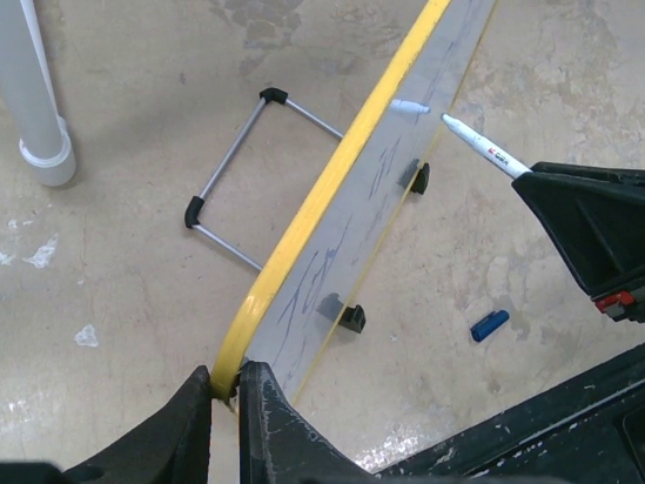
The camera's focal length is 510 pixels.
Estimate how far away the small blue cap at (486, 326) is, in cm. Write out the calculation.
Actual size ≈ 4.2 cm
Endpoints: (471, 338), (506, 311)
Apparent size = √((506 − 471)² + (338 − 311)²) = 44 px
Depth = focal length × actual size / apparent size = 510 × 4.2 / 44 = 48.7 cm
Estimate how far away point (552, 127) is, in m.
0.536
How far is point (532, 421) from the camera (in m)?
0.460
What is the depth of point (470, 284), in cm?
47.1
